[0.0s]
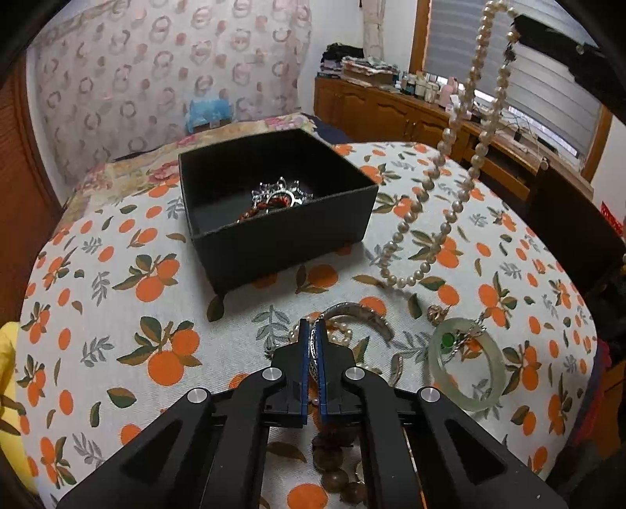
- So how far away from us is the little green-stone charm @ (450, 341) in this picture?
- around 14.5 cm
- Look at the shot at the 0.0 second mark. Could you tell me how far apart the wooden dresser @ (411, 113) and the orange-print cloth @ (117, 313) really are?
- around 160.2 cm
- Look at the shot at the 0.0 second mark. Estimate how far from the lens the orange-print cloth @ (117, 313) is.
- around 13.9 cm
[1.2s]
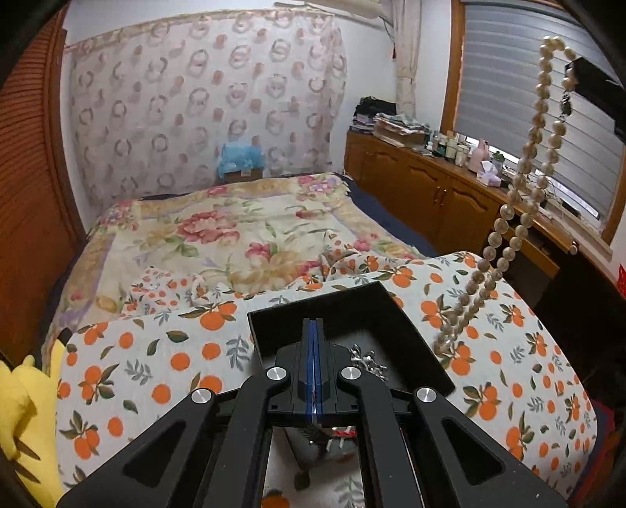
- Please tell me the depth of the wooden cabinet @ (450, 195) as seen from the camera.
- around 123.0 cm
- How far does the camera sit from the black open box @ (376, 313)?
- around 23.4 cm
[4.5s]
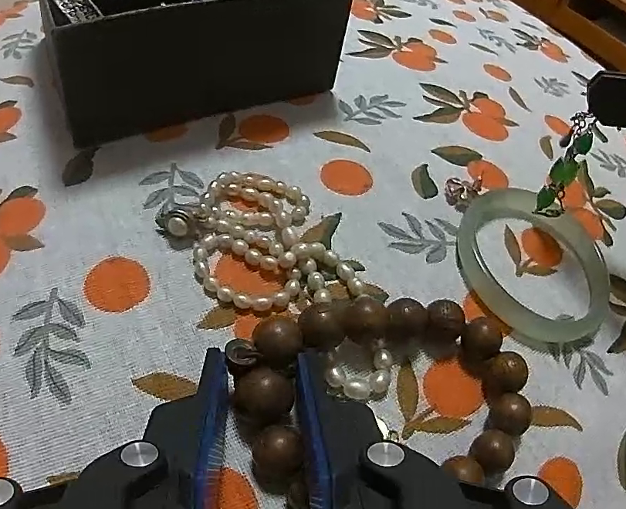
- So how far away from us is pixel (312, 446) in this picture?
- around 8.7 cm
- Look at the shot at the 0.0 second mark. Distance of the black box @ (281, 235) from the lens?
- around 14.7 cm
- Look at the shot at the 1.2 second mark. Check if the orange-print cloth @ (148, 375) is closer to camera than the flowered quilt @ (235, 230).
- yes
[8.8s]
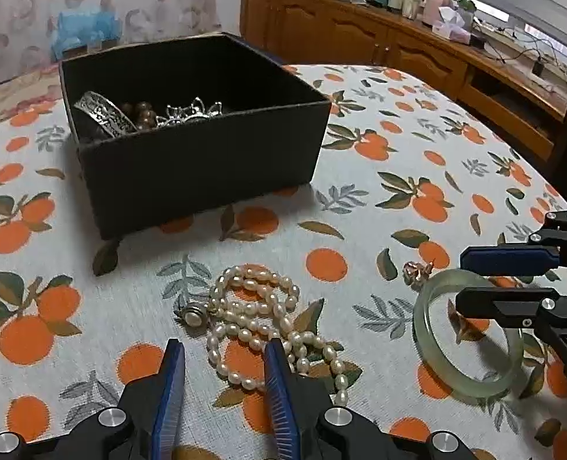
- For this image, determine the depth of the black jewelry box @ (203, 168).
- around 16.5 cm
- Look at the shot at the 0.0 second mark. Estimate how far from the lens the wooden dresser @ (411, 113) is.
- around 116.8 cm
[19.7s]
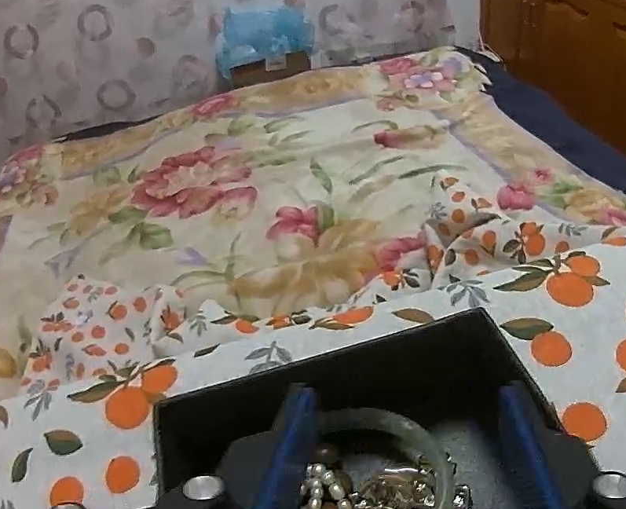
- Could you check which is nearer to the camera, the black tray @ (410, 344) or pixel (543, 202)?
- the black tray @ (410, 344)
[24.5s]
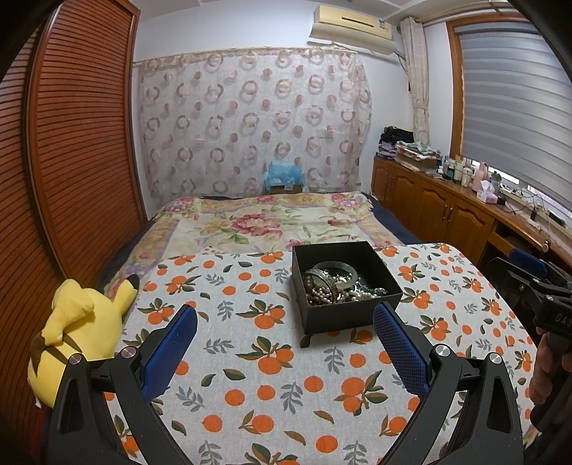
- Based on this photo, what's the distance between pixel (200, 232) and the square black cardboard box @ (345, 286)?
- around 96.0 cm
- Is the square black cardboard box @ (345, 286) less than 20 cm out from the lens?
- no
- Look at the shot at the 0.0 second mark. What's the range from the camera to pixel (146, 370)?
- around 11.9 cm
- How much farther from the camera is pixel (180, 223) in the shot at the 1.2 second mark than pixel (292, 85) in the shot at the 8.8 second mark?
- 74.3 cm
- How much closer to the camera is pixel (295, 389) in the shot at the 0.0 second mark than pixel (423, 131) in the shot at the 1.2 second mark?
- 136.9 cm
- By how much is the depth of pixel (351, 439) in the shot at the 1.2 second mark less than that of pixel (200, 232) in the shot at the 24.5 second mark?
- 93.6 cm
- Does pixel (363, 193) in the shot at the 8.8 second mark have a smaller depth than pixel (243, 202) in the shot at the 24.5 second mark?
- yes
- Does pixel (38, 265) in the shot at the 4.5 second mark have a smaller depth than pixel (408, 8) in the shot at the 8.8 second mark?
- yes
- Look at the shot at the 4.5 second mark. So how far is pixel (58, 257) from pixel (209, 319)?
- around 5.7 cm
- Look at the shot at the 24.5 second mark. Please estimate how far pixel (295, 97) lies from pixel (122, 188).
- around 167.4 cm
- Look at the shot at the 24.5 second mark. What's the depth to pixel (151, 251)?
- around 81.1 cm
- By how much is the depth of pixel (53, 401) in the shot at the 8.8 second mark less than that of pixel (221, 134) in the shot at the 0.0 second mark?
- 97.3 cm
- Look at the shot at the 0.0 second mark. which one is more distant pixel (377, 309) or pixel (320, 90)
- pixel (320, 90)
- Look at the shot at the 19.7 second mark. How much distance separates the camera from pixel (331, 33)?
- around 184.5 cm
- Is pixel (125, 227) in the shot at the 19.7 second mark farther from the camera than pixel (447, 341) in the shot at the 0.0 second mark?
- yes
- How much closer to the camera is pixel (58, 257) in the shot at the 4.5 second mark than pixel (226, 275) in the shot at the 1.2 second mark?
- 54.5 cm
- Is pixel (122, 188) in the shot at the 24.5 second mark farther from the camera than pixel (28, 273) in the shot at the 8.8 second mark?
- yes
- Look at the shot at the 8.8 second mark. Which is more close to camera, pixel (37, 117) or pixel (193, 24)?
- pixel (37, 117)
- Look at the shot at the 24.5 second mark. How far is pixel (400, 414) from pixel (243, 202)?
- around 140.2 cm
